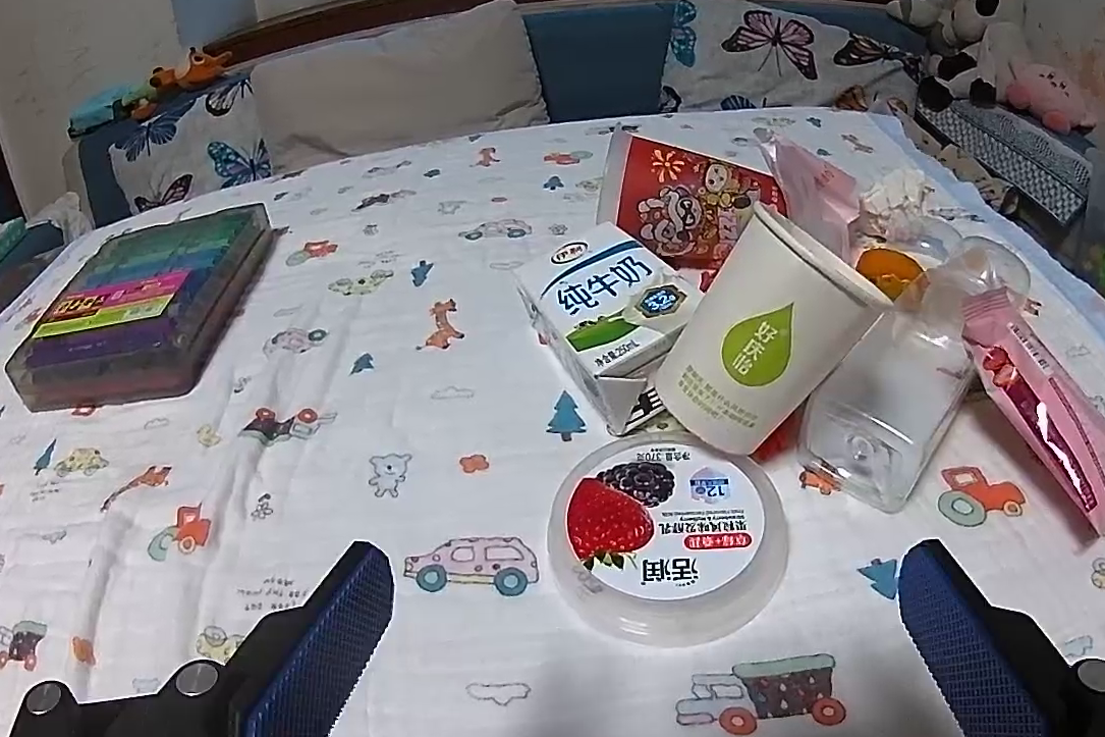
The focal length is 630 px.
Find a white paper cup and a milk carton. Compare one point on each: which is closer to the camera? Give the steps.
White paper cup: pixel (785, 309), depth: about 20.9 cm
Milk carton: pixel (610, 309), depth: about 28.7 cm
Comparison: 20.9 < 28.7
Closer to the camera: white paper cup
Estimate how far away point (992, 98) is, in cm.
114.3
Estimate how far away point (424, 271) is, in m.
0.413
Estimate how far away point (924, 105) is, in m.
1.279
